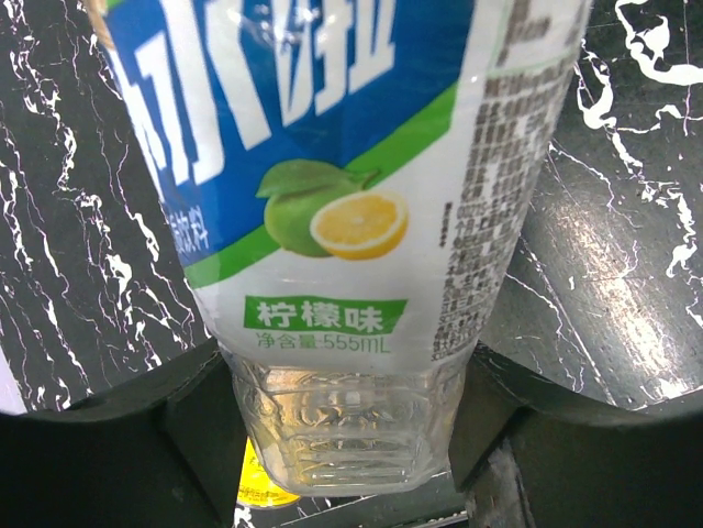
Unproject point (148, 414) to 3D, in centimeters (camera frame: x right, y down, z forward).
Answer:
(-3.2, 2.3, 6.7)

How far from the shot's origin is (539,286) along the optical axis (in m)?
0.29

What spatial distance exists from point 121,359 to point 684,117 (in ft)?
1.70

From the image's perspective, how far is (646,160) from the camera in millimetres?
261

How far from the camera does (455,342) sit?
0.09 metres

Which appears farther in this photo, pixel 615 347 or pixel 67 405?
pixel 67 405

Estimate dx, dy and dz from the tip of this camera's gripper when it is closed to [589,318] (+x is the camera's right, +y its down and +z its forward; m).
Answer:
(0.157, 0.014, 0.131)

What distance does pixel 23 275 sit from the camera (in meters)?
0.50

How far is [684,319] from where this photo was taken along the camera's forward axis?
0.26 m

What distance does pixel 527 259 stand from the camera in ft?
0.95

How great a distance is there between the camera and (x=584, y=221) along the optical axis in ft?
0.91

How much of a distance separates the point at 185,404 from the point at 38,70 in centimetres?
54.5

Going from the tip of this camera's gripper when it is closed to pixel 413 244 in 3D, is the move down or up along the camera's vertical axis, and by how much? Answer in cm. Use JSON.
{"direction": "up", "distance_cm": 2.3}

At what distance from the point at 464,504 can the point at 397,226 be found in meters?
0.33

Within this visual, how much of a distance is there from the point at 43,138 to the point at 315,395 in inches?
20.73

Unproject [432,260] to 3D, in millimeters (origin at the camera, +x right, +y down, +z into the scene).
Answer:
(13, -1, 70)

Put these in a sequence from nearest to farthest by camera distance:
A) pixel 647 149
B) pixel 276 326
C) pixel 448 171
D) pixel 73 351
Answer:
pixel 448 171 → pixel 276 326 → pixel 647 149 → pixel 73 351

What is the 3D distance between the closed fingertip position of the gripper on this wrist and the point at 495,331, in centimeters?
18.7

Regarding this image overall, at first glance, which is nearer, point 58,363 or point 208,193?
point 208,193

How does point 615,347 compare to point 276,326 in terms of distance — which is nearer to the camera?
point 276,326

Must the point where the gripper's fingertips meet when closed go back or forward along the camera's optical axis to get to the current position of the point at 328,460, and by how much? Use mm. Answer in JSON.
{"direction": "back", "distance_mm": 39}

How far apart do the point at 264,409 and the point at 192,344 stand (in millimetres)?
337

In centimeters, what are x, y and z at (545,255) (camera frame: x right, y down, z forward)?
(12.9, -0.8, 28.7)

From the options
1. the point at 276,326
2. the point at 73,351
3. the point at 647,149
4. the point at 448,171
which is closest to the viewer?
the point at 448,171

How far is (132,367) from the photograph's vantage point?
44.3 cm

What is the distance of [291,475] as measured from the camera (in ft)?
0.37

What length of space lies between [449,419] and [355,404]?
0.03m
